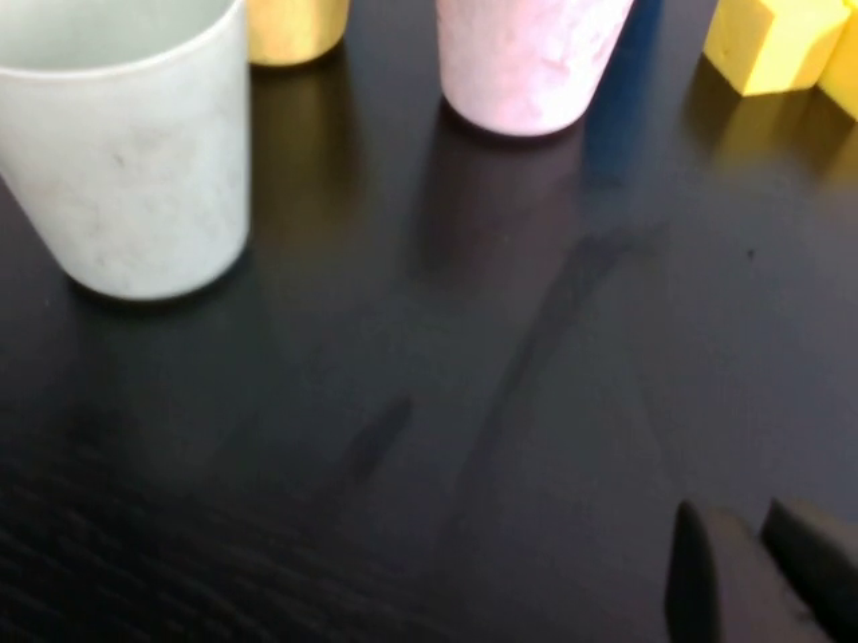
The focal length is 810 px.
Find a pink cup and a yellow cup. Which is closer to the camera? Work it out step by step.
Pink cup: at (523, 60), depth ≈ 27.3 cm
Yellow cup: at (292, 32), depth ≈ 30.9 cm
Depths: 27.3 < 30.9
Closer to the camera: pink cup
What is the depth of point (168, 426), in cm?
21.9
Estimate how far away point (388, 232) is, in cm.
27.1
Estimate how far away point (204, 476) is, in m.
0.21
